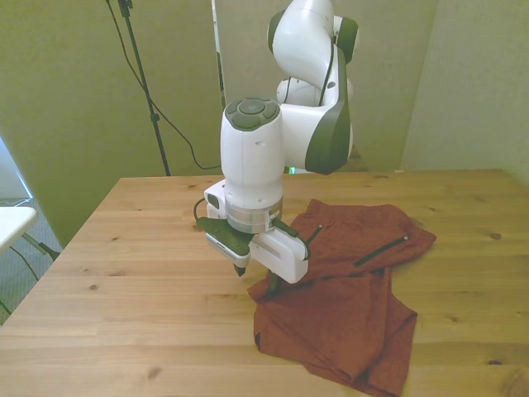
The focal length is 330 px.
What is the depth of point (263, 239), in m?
0.496
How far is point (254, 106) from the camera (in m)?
0.410
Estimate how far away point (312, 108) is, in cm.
48.2
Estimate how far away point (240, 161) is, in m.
0.408
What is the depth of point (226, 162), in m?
0.423
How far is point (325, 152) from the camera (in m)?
0.458
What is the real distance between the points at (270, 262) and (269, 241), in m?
0.045
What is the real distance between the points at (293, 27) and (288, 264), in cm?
40.8
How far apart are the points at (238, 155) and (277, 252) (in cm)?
16.6
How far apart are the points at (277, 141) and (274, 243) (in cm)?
15.4
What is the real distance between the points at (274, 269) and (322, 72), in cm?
33.8
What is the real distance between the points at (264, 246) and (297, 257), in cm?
5.8
